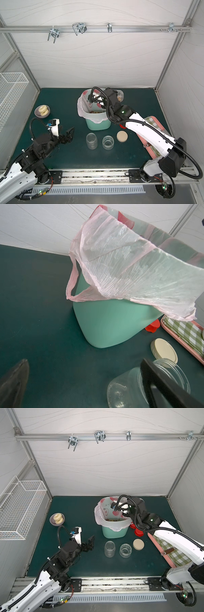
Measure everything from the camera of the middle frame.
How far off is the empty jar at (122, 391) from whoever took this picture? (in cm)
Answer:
roughly 27.9 centimeters
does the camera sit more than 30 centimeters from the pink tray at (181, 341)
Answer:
yes
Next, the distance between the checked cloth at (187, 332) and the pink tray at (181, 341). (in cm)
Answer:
roughly 8.9 centimeters
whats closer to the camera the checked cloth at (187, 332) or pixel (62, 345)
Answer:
pixel (62, 345)
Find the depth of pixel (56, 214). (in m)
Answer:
roughly 0.433 meters
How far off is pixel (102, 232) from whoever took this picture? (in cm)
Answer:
roughly 17.1 centimeters
